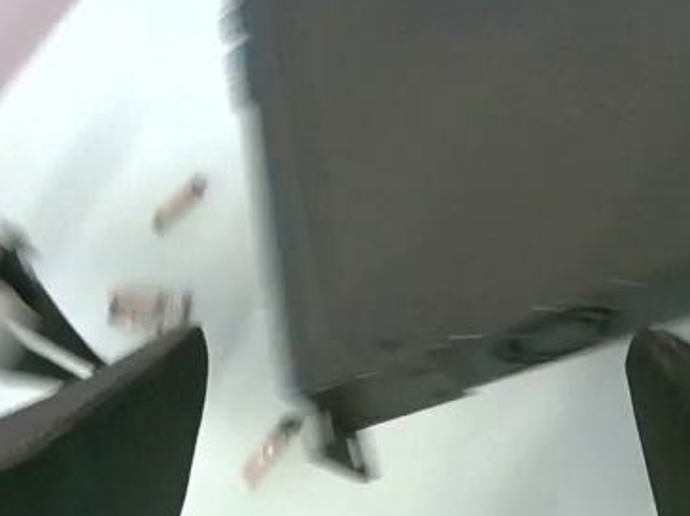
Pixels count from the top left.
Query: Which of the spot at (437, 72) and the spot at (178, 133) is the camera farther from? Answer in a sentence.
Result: The spot at (178, 133) lies farther out.
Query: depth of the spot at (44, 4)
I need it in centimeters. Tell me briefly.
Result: Approximately 96.3 cm.
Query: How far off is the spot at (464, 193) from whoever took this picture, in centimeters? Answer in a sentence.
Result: That's 25.7 cm.
